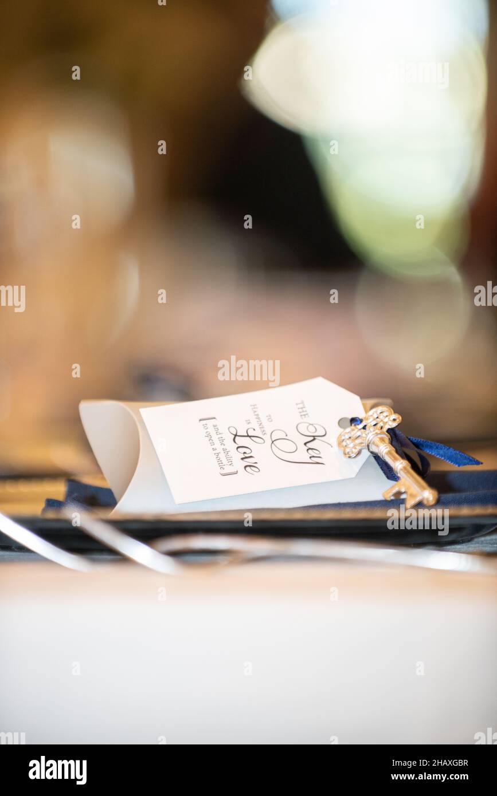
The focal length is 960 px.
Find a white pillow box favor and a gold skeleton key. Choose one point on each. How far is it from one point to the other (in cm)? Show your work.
White pillow box favor: at (151, 481), depth ≈ 34.2 cm
Gold skeleton key: at (388, 454), depth ≈ 33.9 cm
Offset across the image ≈ 8.5 cm
Depth offset = 34.2 - 33.9 = 0.3 cm
Total distance = √(offset across the image² + depth offset²) = √(8.5² + 0.3²) = 8.5 cm
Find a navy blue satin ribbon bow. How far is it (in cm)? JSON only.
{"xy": [417, 452], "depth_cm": 37.5}
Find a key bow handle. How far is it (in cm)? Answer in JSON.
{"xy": [366, 430], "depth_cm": 35.0}
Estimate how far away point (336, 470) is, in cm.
34.8
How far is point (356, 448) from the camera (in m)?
0.349
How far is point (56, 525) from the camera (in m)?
0.326
